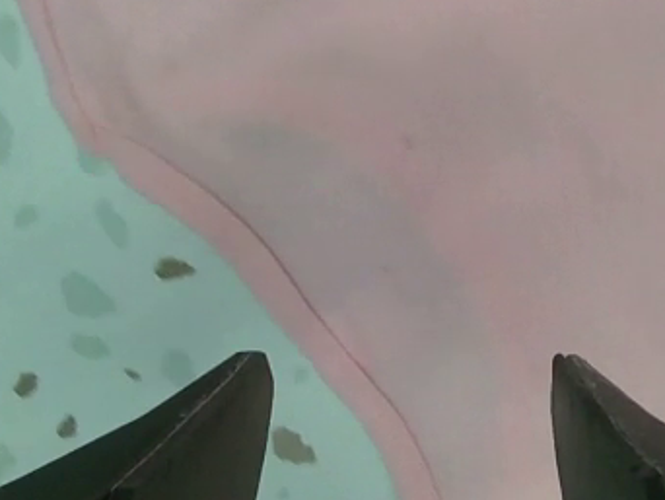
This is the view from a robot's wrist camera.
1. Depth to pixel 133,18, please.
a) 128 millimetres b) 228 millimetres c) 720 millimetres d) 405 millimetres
b
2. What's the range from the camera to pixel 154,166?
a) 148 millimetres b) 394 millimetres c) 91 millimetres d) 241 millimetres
d
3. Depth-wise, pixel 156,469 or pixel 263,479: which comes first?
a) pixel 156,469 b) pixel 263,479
a
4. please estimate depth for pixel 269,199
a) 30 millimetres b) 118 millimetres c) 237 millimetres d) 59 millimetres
c
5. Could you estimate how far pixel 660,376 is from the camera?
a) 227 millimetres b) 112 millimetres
a
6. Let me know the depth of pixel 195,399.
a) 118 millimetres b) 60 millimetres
a
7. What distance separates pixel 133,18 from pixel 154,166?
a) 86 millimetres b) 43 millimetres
b
